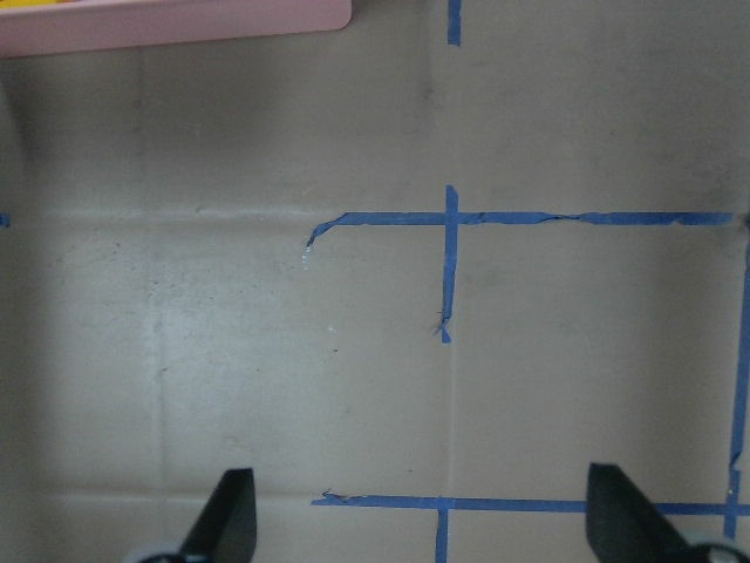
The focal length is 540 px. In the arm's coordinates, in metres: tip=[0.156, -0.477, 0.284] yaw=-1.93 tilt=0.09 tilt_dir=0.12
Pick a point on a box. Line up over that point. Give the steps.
Box: at (176, 24)
Spot straight below the gripper: (410, 344)
Error right in the image ≈ -0.159 m
Error up in the image ≈ 0.237 m
Image right, in the arm's axes = (cos(yaw), sin(yaw)) = (cos(-1.93), sin(-1.93)) = (-0.352, -0.936)
Image up, in the arm's axes = (-sin(yaw), cos(yaw)) = (0.936, -0.352)
Move = error right * image right + error up * image up = -0.159 * (-0.352, -0.936) + 0.237 * (0.936, -0.352) = (0.278, 0.065) m
Target = tip + move = (0.156, -0.477) + (0.278, 0.065) = (0.434, -0.412) m
Distance to move = sqrt(0.278^2 + 0.065^2) = 0.285 m
Lined up before the move (within 0.02 m)? 0.285 >= 0.02, so no
